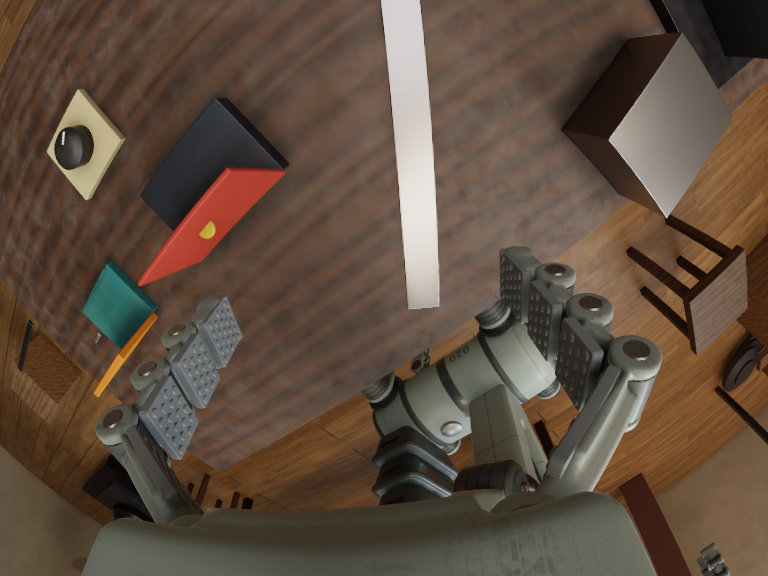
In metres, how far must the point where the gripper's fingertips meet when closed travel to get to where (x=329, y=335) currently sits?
0.442

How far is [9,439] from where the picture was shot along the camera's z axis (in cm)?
233.5

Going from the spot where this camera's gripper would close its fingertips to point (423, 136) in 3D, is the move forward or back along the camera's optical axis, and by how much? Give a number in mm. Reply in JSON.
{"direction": "forward", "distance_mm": 285}

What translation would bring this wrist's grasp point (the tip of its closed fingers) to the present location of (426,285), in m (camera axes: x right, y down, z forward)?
(0.072, -0.006, 0.387)

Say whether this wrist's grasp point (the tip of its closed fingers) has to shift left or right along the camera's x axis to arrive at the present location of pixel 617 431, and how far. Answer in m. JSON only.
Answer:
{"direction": "right", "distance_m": 0.060}

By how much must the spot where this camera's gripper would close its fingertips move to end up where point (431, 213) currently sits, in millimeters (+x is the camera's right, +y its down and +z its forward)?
(74, -105, 334)

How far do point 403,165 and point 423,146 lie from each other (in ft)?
0.119

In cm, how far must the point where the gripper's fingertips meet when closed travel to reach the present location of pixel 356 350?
45.7

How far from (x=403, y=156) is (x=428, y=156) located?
0.033m

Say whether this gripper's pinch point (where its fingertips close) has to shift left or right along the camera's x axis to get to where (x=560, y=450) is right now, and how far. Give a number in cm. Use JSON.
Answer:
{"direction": "right", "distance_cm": 4.2}

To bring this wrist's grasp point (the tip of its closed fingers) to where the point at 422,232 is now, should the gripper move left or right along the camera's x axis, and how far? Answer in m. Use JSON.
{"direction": "right", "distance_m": 0.062}

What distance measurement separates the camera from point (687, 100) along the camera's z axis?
291mm

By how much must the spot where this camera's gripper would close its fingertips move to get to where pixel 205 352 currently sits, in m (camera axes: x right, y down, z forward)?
(-0.057, 0.021, -0.028)

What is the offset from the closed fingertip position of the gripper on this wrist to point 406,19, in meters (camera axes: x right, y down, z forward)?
(0.037, -0.334, 0.211)

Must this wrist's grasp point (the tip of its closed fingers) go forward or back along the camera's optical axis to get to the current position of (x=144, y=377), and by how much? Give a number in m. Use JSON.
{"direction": "back", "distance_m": 0.053}

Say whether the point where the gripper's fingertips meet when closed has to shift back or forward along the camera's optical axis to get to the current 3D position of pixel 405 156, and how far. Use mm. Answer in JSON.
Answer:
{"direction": "forward", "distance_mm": 297}

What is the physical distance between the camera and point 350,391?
638mm

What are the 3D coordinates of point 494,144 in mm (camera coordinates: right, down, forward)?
(148, -192, 442)

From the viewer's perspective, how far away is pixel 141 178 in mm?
441

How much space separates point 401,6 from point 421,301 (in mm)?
419
